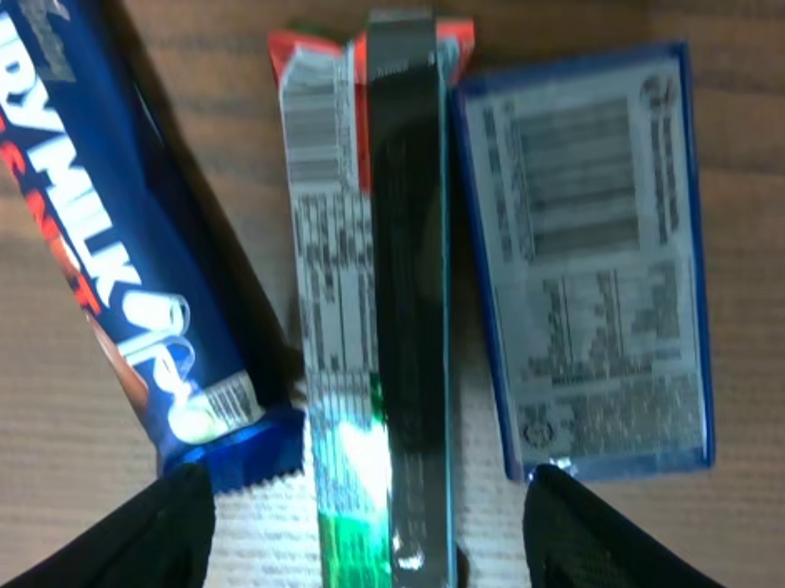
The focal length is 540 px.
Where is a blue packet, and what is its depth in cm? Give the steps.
Position in the image: (572, 125)
Endpoints: (568, 60), (616, 477)
Size in the image = sqrt((616 - 568)**2 + (477 - 60)**2) = 420 px
Physical size ~ 7.5 cm
Depth = focal length * physical size / size in the image = 540 * 7.5 / 420 = 9.6 cm
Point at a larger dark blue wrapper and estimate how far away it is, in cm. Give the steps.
Position in the image: (77, 134)
Endpoints: (59, 261), (192, 193)
Size in the image = sqrt((192 - 59)**2 + (261 - 193)**2) = 149 px
Physical size ~ 3.0 cm
Depth = focal length * physical size / size in the image = 540 * 3.0 / 149 = 10.9 cm
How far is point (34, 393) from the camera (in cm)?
13.9
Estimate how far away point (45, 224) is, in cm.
10.8
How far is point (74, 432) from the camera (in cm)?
14.0
